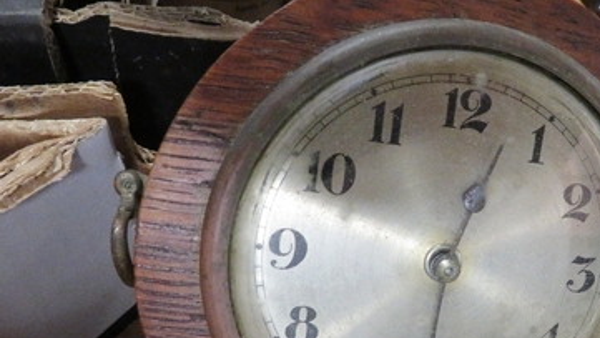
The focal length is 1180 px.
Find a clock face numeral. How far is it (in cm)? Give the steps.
Location: (331, 173)
Edges: (309, 173), (354, 173)
Size in pixels = 354 - 309 = 45 px
Physical size ≈ 1.3 cm
Distance from the camera = focal length · physical size / size in pixels = 1180 · 1.3 / 45 = 34.1 cm
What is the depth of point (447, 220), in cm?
34.0
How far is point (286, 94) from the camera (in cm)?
31.9
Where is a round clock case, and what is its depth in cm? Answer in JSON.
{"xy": [444, 223], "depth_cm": 34.0}
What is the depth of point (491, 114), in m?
0.34
